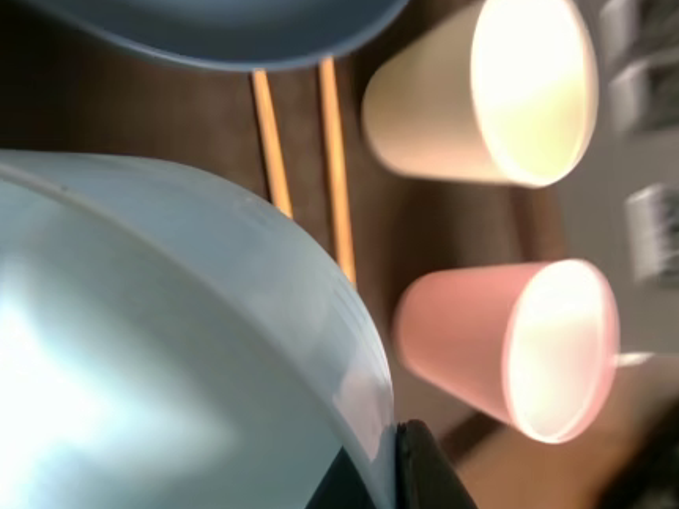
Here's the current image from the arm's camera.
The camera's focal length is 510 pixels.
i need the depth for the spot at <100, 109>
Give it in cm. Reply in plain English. That's 19.0 centimetres.
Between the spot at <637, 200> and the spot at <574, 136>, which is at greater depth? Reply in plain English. The spot at <637, 200>.
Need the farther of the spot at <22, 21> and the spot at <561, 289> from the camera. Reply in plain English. Looks like the spot at <561, 289>.
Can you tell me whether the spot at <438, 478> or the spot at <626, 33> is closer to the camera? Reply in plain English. It's the spot at <438, 478>.
